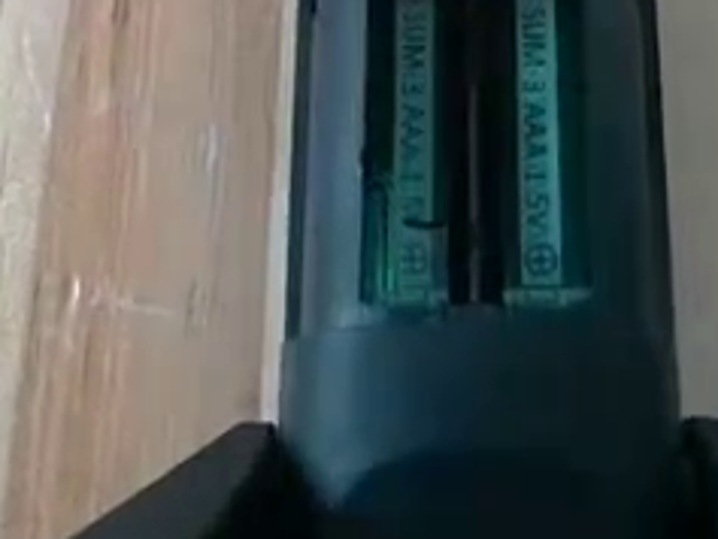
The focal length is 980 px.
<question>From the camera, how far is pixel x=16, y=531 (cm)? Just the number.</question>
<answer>11.6</answer>
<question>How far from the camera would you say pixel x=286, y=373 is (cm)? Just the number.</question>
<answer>9.6</answer>
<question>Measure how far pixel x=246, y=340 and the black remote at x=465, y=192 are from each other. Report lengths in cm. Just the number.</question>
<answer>3.8</answer>
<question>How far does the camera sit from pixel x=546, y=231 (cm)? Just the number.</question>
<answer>9.2</answer>
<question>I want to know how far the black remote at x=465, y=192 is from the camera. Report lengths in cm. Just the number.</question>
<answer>9.4</answer>
